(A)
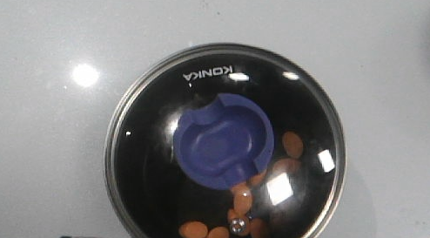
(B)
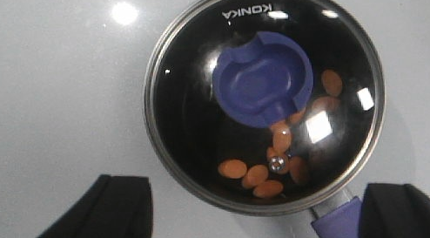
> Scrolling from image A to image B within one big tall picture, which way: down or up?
down
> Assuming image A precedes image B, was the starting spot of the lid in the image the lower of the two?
yes
